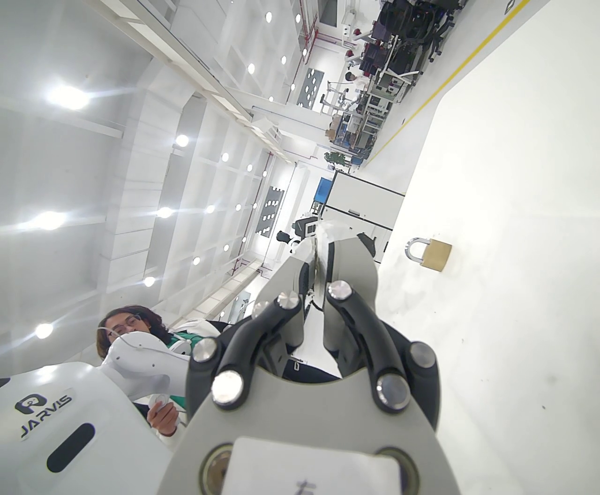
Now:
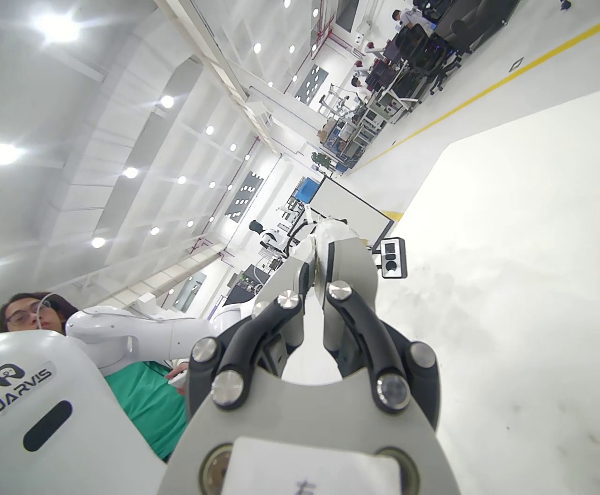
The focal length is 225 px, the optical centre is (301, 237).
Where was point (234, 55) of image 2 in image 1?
[231, 81]
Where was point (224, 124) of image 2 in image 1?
[237, 148]
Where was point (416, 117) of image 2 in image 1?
[421, 89]
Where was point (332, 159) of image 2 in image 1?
[345, 155]
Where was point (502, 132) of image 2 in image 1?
[493, 64]
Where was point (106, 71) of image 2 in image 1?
[123, 127]
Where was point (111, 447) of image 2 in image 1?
[138, 465]
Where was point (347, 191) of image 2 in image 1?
[366, 183]
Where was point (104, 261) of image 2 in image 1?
[158, 297]
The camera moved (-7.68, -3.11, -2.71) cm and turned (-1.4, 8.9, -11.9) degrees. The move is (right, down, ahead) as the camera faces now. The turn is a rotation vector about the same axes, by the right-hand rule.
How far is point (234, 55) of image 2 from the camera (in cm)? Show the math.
In image 1: (231, 81)
Lens distortion: too large to triangulate
Depth ≈ 391.3 cm
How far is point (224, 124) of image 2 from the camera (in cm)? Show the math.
In image 1: (237, 148)
Lens distortion: small
With the camera's turn undone = (237, 148) rotated by (1.4, -8.9, 11.9) degrees = (219, 121)
Shift in x = 219 - 224 = -5 px, too small to triangulate
Depth ≈ 496.1 cm
